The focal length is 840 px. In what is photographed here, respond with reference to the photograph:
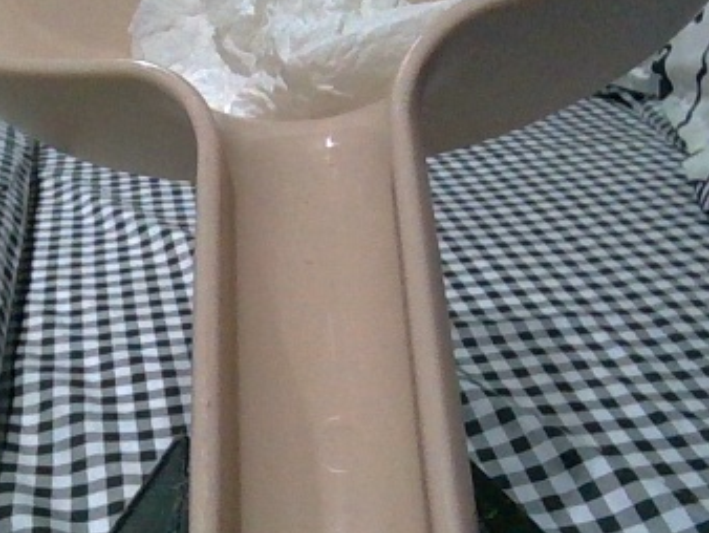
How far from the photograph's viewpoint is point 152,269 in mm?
724

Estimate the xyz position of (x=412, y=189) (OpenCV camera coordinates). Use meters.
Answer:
(0.006, -0.009, 0.097)

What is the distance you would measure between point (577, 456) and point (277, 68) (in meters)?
0.39

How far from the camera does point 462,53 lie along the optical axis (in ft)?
0.36

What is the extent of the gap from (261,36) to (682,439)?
17.62 inches

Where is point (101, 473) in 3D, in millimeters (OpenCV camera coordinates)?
(-151, 124, 483)

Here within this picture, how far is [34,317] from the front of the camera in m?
0.64

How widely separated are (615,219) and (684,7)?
0.72 meters

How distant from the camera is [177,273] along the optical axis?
2.350 ft

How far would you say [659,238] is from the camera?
2.583ft

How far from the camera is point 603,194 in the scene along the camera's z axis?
0.87 metres

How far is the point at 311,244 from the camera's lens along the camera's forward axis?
104 mm

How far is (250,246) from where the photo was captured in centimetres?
10.4

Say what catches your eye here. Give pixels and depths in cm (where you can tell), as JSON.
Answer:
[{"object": "trash", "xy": [292, 13]}, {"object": "beige dustpan", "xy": [326, 408], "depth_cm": 9.1}]

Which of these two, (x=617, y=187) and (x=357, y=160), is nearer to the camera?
(x=357, y=160)

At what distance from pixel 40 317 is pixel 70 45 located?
0.49 meters

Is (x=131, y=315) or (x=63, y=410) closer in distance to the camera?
(x=63, y=410)
